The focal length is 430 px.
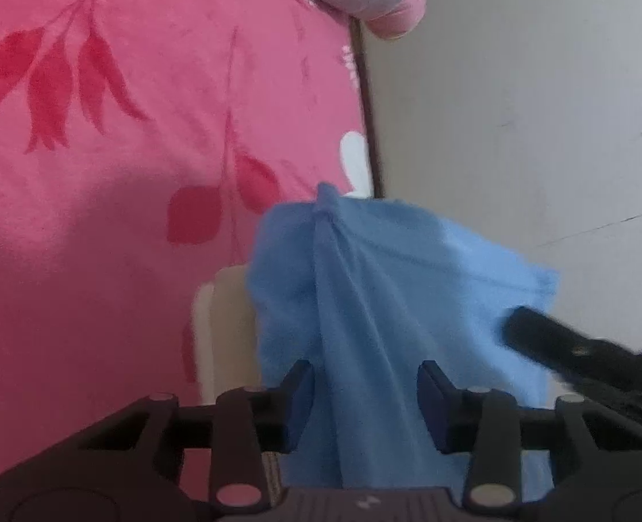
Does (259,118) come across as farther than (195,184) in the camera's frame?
Yes

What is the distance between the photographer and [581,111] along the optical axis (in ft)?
2.906

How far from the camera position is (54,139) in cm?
19.6

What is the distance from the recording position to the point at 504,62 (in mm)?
1050

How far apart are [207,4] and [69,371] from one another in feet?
0.940

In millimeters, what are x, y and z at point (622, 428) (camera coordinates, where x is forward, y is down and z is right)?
(67, 35, 62)

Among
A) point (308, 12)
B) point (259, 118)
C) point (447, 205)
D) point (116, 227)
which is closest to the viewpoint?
point (116, 227)

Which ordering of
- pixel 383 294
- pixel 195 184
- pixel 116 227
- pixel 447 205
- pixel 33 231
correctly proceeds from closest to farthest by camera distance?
pixel 383 294, pixel 33 231, pixel 116 227, pixel 195 184, pixel 447 205

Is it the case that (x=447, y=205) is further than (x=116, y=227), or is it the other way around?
(x=447, y=205)

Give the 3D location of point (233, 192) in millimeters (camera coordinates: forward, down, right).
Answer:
(282, -46, -60)

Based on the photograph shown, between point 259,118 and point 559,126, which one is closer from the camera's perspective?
point 259,118

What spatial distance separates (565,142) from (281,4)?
2.769 ft

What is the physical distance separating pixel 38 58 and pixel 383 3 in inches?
15.66

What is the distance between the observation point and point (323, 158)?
36.5cm

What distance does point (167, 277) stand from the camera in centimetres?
23.4

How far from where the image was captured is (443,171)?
1147mm

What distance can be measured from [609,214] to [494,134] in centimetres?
38.6

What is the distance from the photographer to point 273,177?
31.3 cm

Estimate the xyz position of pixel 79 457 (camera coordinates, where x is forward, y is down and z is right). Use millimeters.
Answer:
(64, 36, -46)

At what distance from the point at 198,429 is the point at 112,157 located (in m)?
0.187

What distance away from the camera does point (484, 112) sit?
107.7 centimetres

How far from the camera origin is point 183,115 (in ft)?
0.865

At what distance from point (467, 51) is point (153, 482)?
4.441 ft
